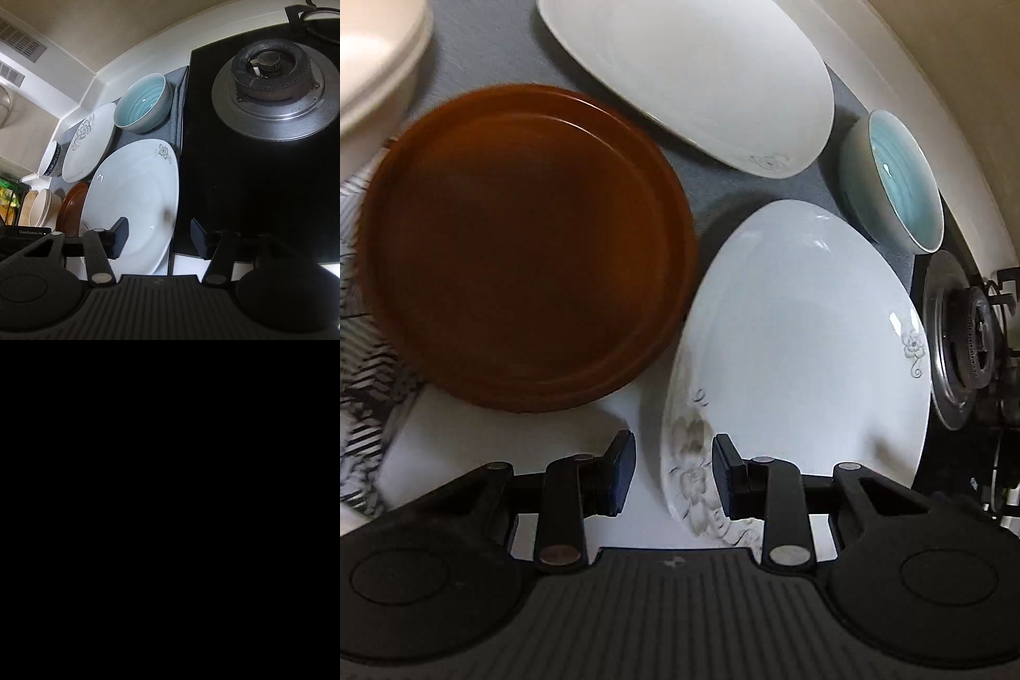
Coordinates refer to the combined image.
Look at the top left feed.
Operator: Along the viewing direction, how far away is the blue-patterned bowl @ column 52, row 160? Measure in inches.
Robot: Roughly 18.7 in.
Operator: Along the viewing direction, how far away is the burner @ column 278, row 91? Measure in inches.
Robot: Roughly 7.5 in.
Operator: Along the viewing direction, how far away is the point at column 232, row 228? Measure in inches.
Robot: Roughly 7.7 in.
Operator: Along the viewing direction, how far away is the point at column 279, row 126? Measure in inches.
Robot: Roughly 7.9 in.
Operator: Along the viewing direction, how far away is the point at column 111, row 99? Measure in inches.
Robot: Roughly 20.8 in.
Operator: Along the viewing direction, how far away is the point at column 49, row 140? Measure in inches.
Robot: Roughly 23.2 in.
